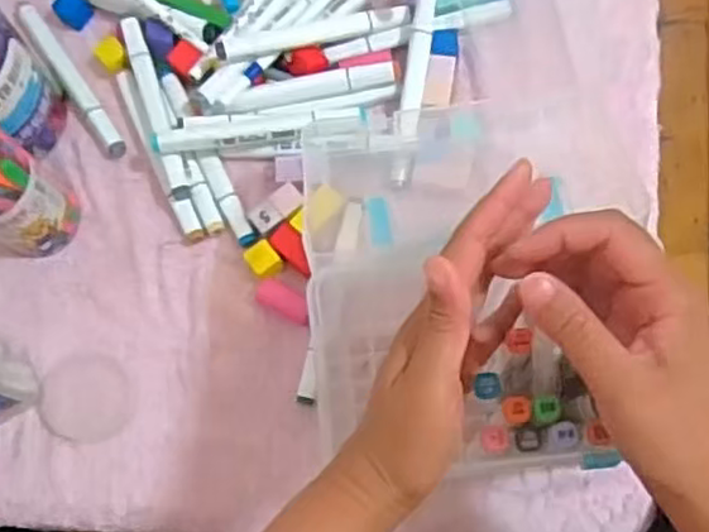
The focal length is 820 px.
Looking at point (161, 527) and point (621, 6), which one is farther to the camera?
point (621, 6)

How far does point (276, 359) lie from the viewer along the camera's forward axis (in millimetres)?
579

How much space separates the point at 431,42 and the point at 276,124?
0.13 metres

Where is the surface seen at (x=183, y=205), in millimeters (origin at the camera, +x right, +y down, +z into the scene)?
(-124, -42, 610)

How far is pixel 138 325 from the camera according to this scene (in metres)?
0.60

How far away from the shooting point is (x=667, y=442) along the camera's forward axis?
1.061 feet

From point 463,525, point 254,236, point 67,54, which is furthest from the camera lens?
point 67,54

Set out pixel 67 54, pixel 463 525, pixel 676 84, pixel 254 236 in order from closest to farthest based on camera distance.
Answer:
pixel 463 525 < pixel 254 236 < pixel 67 54 < pixel 676 84

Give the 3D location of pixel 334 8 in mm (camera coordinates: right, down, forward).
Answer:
(-15, -191, 641)

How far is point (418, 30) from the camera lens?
0.62m

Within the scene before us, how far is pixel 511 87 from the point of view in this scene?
62.5 cm

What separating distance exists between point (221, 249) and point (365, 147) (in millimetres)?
128

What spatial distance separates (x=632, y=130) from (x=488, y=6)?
0.458ft

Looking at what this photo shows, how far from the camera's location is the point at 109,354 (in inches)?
23.27

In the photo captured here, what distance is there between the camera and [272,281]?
580 millimetres

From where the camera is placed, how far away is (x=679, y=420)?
0.32m

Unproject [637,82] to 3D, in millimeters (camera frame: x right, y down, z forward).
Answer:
(209, -134, 616)

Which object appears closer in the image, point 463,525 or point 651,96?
point 463,525

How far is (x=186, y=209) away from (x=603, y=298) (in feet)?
1.08

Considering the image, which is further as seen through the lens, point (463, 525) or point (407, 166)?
point (407, 166)

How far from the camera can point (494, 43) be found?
2.108 feet

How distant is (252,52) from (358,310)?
0.21 m

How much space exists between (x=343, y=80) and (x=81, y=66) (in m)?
0.21
